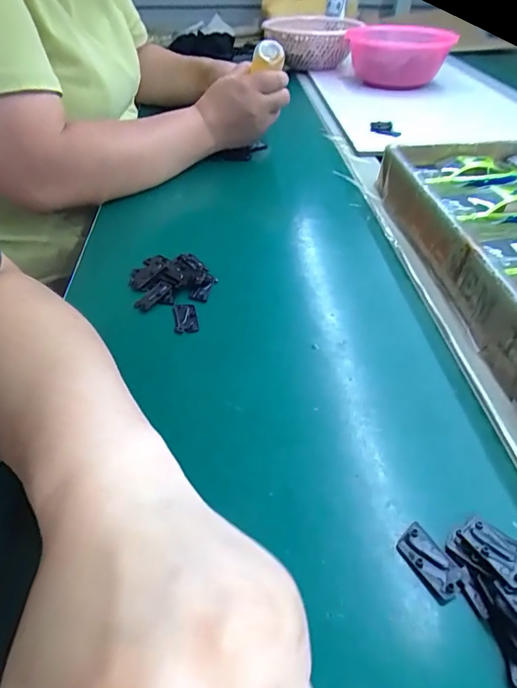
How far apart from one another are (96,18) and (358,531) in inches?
26.22

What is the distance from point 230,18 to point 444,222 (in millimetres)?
1053

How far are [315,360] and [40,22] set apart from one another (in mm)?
443

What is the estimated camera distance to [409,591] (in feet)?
0.697

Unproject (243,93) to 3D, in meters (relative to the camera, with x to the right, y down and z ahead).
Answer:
(-0.018, -0.291, 0.526)

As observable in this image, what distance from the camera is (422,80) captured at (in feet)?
2.623

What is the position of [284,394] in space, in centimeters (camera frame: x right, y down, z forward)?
(1.8, 3.4, 30.5)

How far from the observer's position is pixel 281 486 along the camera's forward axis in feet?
0.819

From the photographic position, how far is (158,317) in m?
0.364

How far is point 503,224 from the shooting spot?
1.370ft

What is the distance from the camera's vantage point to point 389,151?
0.470m

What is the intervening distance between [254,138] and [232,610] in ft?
1.898

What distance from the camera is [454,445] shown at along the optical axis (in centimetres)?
27.0

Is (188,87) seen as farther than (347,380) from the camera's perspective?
Yes

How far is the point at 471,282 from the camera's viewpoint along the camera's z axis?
34.2 centimetres

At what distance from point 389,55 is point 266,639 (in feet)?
2.608

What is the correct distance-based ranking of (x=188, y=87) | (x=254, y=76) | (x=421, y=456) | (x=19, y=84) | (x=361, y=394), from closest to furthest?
(x=421, y=456) < (x=361, y=394) < (x=19, y=84) < (x=254, y=76) < (x=188, y=87)

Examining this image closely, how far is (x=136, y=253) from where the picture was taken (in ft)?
1.651

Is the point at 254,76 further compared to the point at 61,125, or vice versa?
the point at 254,76

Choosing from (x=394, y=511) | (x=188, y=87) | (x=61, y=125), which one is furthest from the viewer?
(x=188, y=87)

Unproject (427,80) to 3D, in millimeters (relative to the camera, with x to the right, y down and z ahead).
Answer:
(300, -469, 807)

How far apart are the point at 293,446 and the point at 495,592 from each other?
119mm
